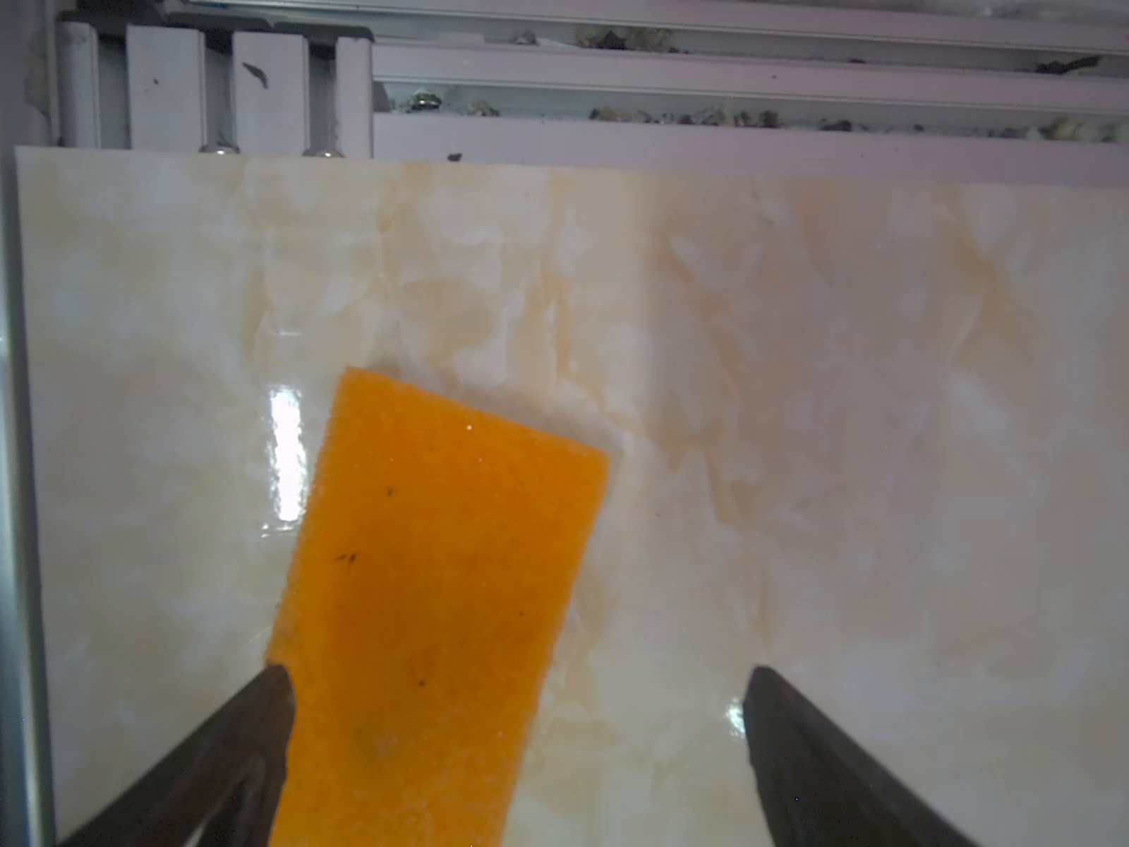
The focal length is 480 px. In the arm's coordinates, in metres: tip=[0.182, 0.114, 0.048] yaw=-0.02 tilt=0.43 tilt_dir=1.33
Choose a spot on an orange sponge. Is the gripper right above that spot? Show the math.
Orange sponge: at (453, 501)
Where the gripper would land: (500, 637)
Offset right in the image: about -0.012 m
Offset up in the image: about 0.033 m
Image right, in the arm's axes = (cos(yaw), sin(yaw)) = (cos(-0.02), sin(-0.02)) = (1.000, -0.020)
Image up, in the arm's axes = (-sin(yaw), cos(yaw)) = (0.020, 1.000)
Move = offset right * image right + offset up * image up = -0.012 * (1.000, -0.020) + 0.033 * (0.020, 1.000) = (-0.011, 0.033) m
Target = tip + move = (0.182, 0.114) + (-0.011, 0.033) = (0.171, 0.147) m
Length of the move = sqrt((-0.011)^2 + 0.033^2) = 0.035 m
Lined up (within 0.02 m)? 0.035 >= 0.02, so no
